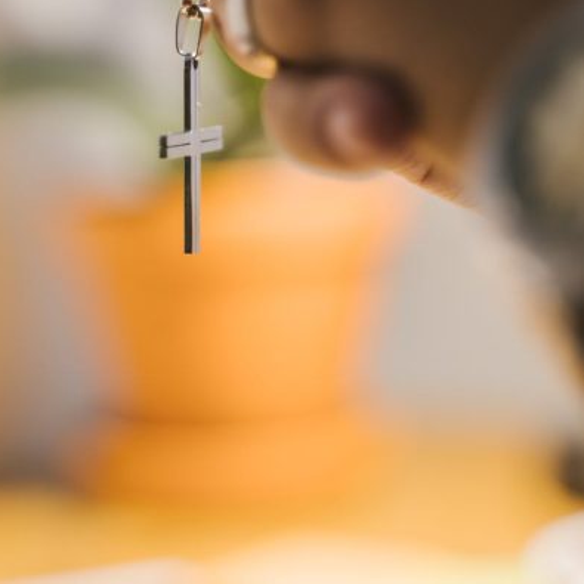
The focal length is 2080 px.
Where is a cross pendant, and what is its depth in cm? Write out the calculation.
Location: (191, 153)
Edge pixels: (191, 56), (191, 253)
Size in the image = 253 - 56 = 197 px
Physical size ≈ 3.1 cm
Depth = focal length * physical size / size in the image = 2080 * 3.1 / 197 = 32.7 cm
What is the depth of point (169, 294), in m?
0.480
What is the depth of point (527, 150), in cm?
21.3
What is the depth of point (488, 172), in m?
0.214
